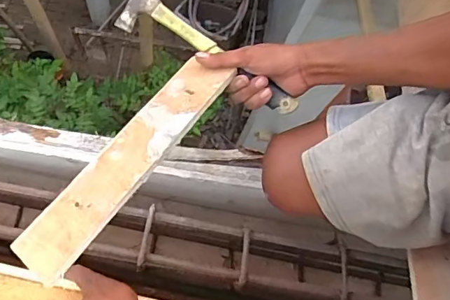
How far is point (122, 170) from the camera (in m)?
0.534
